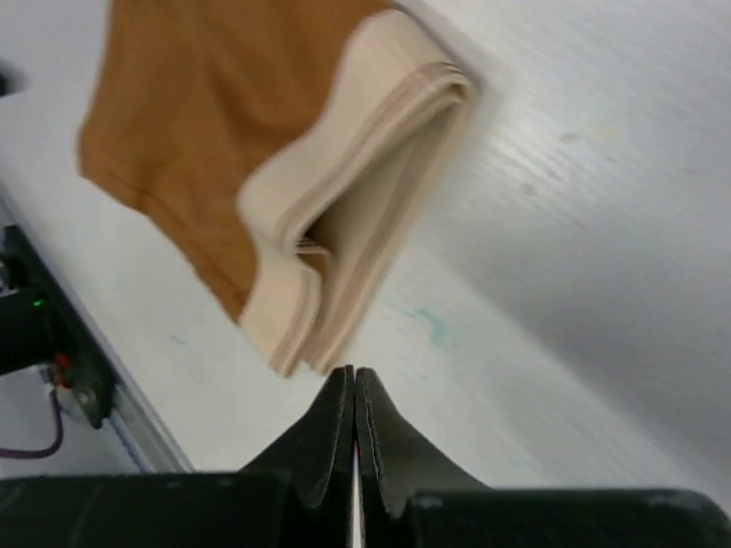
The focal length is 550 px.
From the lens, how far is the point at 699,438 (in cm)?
14.8

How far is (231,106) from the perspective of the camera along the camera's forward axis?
0.228 meters

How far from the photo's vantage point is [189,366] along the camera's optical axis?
337 millimetres

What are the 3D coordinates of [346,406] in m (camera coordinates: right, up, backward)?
(-0.004, -0.026, -0.109)

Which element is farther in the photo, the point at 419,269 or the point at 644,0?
the point at 419,269

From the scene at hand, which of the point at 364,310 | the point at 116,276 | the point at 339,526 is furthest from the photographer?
the point at 116,276

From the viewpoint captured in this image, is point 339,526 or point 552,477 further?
point 552,477

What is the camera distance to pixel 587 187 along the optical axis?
0.492 feet

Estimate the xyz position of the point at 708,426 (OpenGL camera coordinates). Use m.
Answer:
(0.091, -0.041, -0.146)

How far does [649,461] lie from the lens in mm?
159

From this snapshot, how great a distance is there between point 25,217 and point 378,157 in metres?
0.440

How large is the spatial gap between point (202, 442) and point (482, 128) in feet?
0.920

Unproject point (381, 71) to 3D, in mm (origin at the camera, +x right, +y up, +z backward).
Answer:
(5, 60, -160)

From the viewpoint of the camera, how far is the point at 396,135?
16.1 cm

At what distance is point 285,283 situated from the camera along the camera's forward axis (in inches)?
8.74

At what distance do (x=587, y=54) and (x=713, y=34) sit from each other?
1.12 inches

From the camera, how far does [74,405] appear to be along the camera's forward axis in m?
0.494

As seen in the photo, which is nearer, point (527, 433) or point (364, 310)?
point (527, 433)

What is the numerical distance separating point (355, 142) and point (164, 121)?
142 millimetres

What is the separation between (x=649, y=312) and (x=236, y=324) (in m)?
0.184

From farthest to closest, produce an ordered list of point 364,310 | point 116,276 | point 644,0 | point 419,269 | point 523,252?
point 116,276 → point 364,310 → point 419,269 → point 523,252 → point 644,0

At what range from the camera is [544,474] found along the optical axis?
0.185 meters
